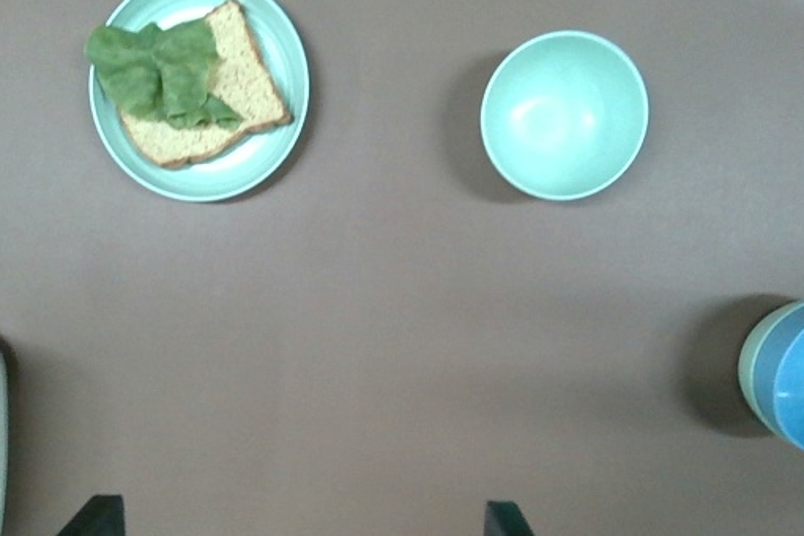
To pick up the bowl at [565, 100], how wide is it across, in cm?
Around 13.4 cm.

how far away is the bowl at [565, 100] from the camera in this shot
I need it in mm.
Around 537 mm.

